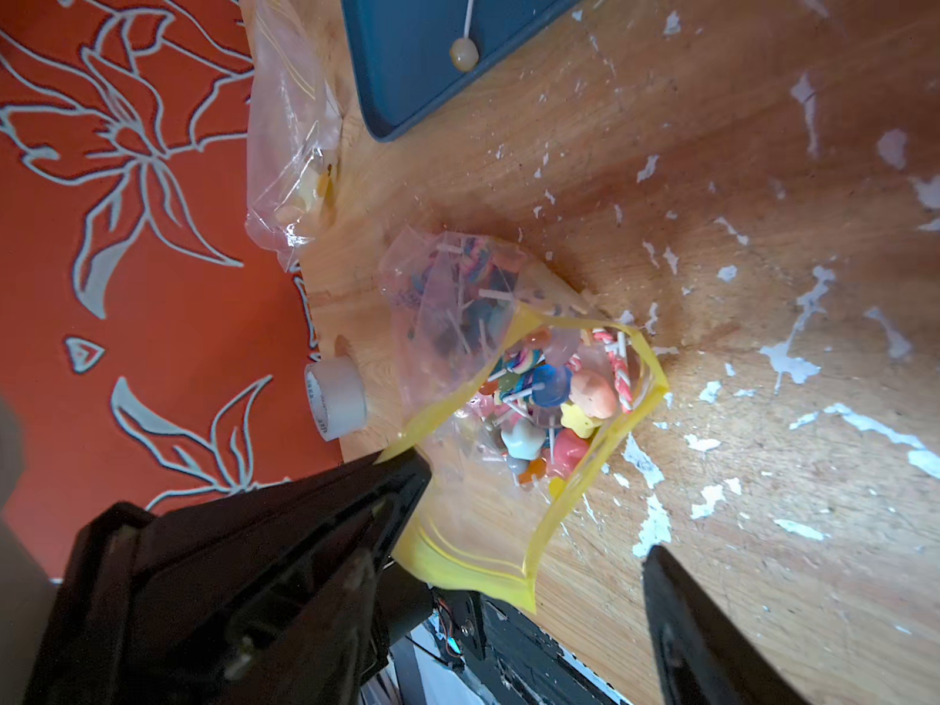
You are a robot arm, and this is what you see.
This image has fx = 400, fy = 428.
Laterally, the bag at pixel 294,111 lies away from the gripper tips by 7.9 inches to the left.
To grasp the white tape roll at pixel 336,395, the jaws have to slide left.
The axial distance from the jaws to the white tape roll at pixel 336,395 is 13.1 inches.
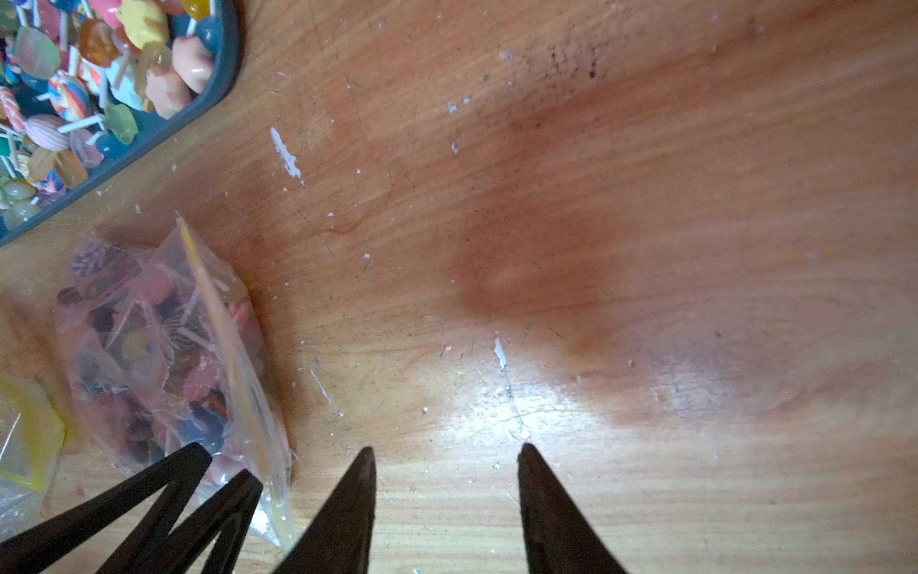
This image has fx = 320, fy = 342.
Laterally, the blue tray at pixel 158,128 lies away from the gripper tips by 6.6 inches to the left.
To grasp the bag at pixel 158,324, the jaws have to slide left.
The axial distance from the jaws to the bag at pixel 158,324 is 4.1 inches.
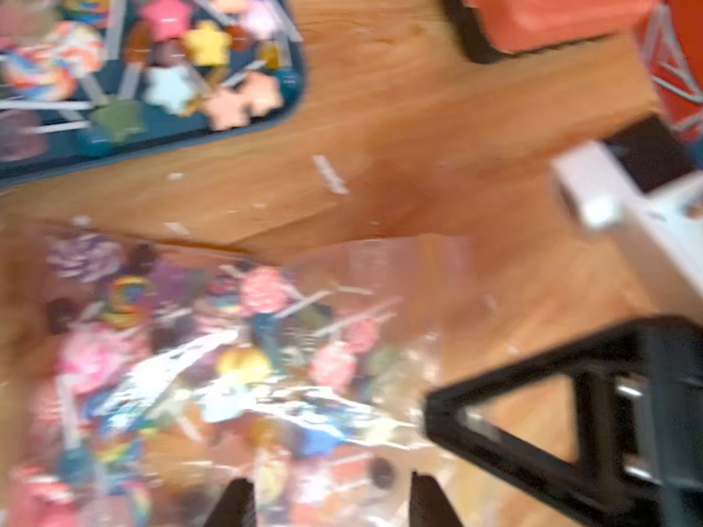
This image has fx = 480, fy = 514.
Laterally, the ziploc bag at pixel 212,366 lies away from the gripper tips by 2.1 inches to the left.
The axial distance from the jaws to the ziploc bag is 4.2 inches.
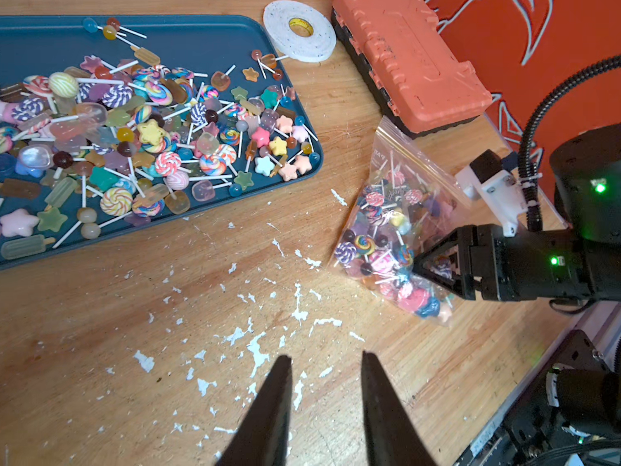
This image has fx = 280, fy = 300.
Laterally, the ziploc bag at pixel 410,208 lies away from the gripper tips by 4.7 inches to the right.
The axial distance from the jaws to the blue tray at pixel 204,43 is 15.0 inches.
